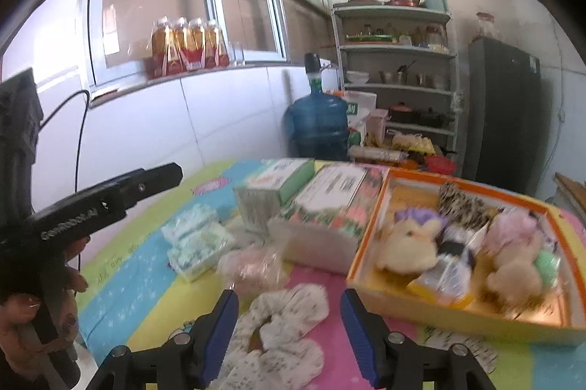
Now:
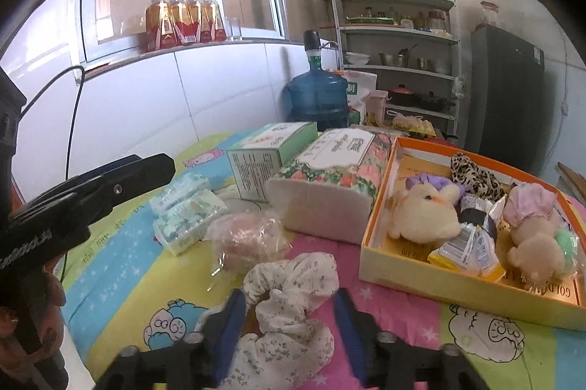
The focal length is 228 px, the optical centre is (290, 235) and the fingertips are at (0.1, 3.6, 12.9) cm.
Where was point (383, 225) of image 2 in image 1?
[371, 257]
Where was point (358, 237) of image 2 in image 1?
[346, 271]
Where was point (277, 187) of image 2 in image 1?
[278, 227]
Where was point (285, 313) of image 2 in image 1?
[283, 334]
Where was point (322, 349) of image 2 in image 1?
[313, 363]
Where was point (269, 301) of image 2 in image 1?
[271, 324]
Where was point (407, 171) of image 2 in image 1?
[398, 202]
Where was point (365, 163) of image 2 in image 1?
[355, 203]
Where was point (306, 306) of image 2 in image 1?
[300, 329]
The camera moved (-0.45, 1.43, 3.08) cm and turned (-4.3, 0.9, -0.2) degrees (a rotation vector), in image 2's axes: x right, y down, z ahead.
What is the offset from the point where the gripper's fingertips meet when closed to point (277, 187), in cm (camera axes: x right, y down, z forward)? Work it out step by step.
Same point in image 1: (278, 227)
Lens distortion: small
Without the rotation = (278, 227) rotated by (4.3, -0.9, 0.2) degrees = (274, 210)
Disparity in y = 210 - 187 = 23 px
Pixels from centre = 210 - 235 = -25 px
Depth = (focal length * move down - pixels from centre * move ahead) / disparity = (228 * 1.43 - (-25) * 3.08) / 23 = (326.04 - (-77)) / 23 = 403.04 / 23 = 17.5 cm
Right of the camera = (x - centre x) * depth / focal length = (277 - 290) * 17.5 / 228 = -1.0 cm
Down from the camera = (y - centre y) * depth / focal length = (187 - 235) * 17.5 / 228 = -3.7 cm
From the fingertips = (right, down, depth) - fingertips = (-1.0, -3.7, 17.5) - (0.1, 3.6, 12.9) = (-1.1, -7.3, 4.6) cm
Would the fingertips close on that exact spot? no
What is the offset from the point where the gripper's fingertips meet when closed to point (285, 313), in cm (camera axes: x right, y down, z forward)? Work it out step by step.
Same point in image 1: (283, 334)
Lens distortion: small
Without the rotation = (283, 334) rotated by (4.3, -0.9, 0.2) degrees = (279, 314)
Disparity in x = 279 - 285 = -6 px, too small to triangulate
Estimated depth: about 12.1 cm
Right of the camera: about -0.3 cm
Down from the camera: about 4.3 cm
From the fingertips = (right, down, depth) - fingertips = (-0.3, 4.3, 12.1) - (0.1, 3.6, 12.9) = (-0.4, 0.7, -0.8) cm
Would the fingertips close on that exact spot? yes
